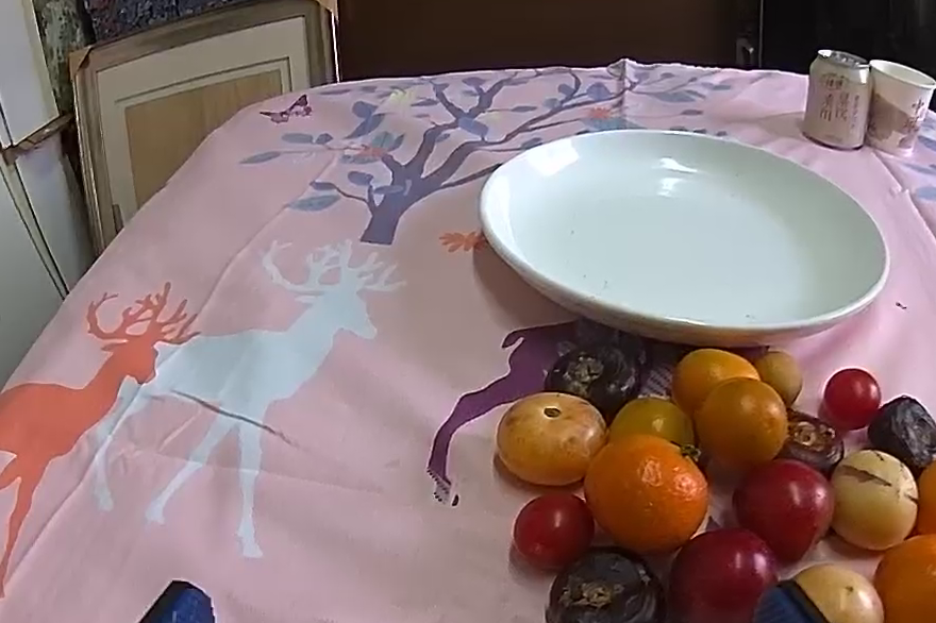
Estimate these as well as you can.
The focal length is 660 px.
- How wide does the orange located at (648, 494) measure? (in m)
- 0.044 m
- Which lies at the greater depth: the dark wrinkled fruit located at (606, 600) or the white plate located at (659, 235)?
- the white plate
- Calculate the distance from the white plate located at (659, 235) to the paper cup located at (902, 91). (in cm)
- 34.6 cm
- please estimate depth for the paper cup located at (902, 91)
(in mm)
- 473 mm
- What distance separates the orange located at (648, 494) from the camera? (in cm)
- 21.5 cm
